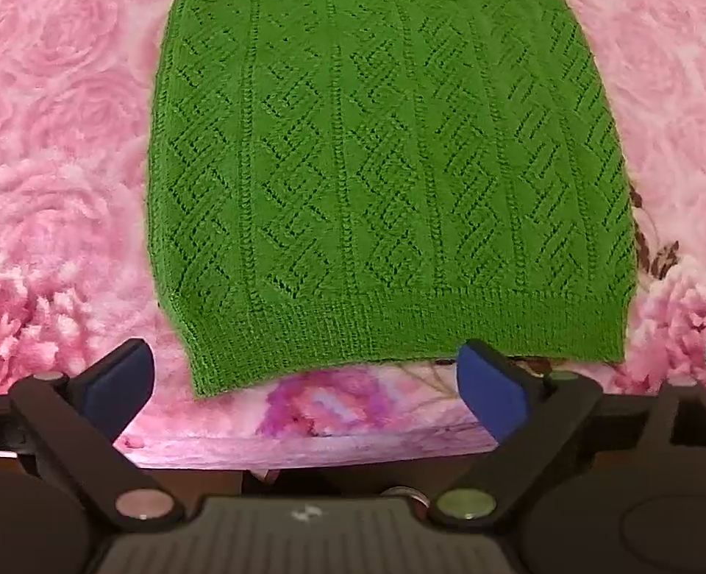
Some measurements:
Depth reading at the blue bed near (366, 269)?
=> I don't see any blue bed in this image.
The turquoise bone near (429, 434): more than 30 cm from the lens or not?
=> I can't find the turquoise bone in this picture.
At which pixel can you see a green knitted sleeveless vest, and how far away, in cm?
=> (382, 134), 41.5 cm
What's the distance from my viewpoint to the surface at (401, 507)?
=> Around 6.5 cm.
